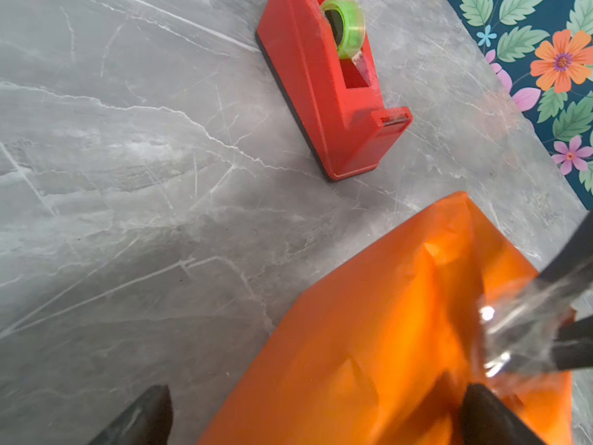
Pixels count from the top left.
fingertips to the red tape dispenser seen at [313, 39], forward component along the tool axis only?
roughly 21.2 centimetres
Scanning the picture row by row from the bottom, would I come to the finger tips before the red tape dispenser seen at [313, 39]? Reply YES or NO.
YES
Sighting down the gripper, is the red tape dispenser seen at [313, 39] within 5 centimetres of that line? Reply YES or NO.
NO
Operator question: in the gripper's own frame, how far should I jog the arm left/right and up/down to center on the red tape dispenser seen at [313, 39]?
left 0.7 centimetres and up 8.8 centimetres
